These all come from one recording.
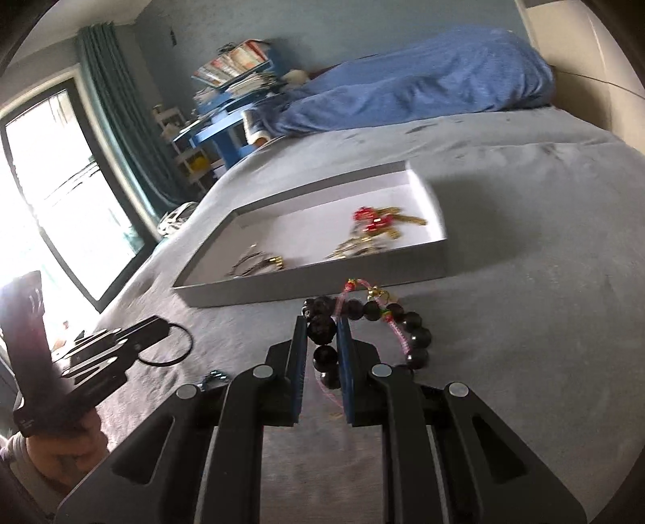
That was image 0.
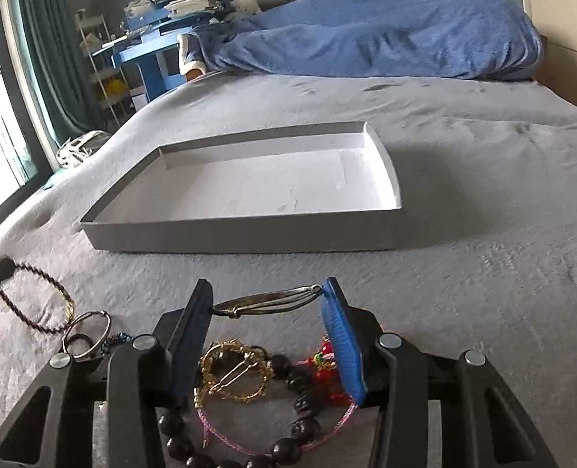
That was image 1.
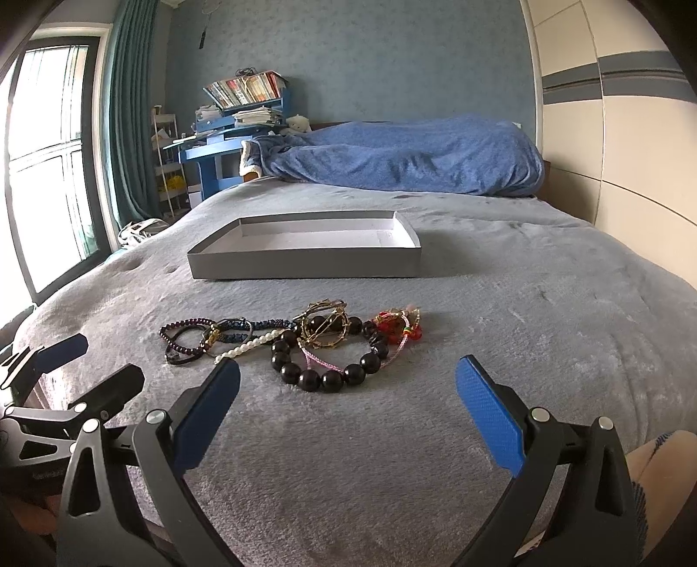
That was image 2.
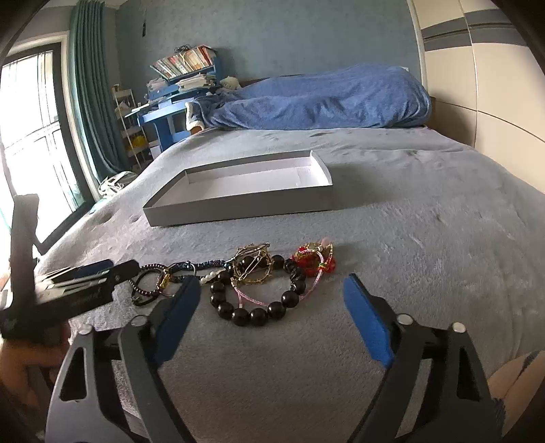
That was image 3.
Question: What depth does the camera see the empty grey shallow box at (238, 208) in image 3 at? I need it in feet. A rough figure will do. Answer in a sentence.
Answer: That's 1 ft.

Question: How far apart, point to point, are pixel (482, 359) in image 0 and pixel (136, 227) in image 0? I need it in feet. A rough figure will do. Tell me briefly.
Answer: roughly 8 ft

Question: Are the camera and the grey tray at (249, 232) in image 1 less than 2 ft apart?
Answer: yep

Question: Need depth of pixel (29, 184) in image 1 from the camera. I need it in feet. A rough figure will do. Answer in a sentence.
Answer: Its depth is about 5 ft.

